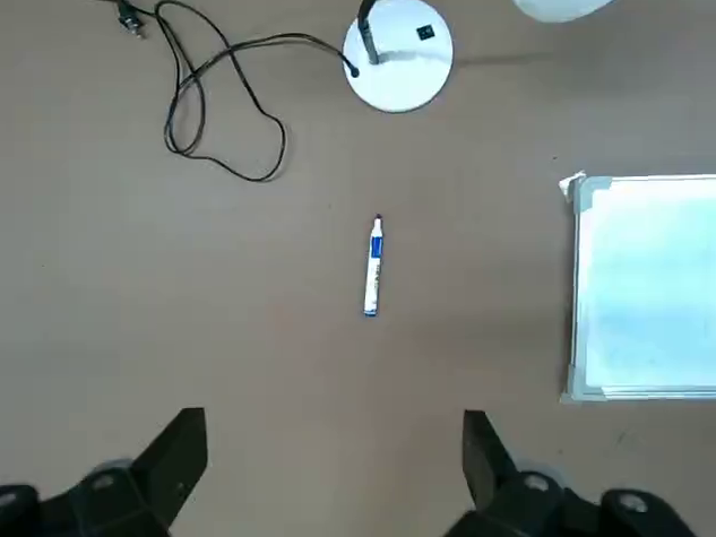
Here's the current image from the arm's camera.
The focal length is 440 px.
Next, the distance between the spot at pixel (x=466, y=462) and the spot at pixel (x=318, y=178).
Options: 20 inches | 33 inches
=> 20 inches
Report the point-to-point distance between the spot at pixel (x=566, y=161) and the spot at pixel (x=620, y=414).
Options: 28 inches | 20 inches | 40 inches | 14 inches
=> 14 inches
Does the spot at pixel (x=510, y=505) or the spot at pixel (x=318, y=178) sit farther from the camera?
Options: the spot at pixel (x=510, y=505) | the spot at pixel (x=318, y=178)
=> the spot at pixel (x=318, y=178)
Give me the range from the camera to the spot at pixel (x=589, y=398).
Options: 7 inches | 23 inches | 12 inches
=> 23 inches
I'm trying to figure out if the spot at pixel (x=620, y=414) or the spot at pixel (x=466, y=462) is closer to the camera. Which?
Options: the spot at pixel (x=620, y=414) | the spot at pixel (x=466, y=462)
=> the spot at pixel (x=466, y=462)
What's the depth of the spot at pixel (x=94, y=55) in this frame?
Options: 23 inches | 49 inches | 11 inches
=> 23 inches
